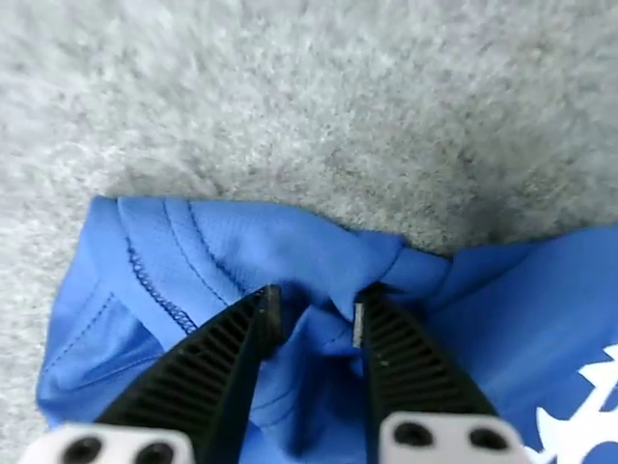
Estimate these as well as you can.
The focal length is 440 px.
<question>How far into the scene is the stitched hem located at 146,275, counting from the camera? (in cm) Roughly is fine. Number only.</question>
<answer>14</answer>
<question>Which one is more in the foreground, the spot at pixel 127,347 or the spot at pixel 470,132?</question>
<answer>spot at pixel 470,132</answer>
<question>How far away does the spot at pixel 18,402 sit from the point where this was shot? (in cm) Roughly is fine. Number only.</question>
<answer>18</answer>
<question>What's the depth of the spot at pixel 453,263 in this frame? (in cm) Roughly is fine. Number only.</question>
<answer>14</answer>
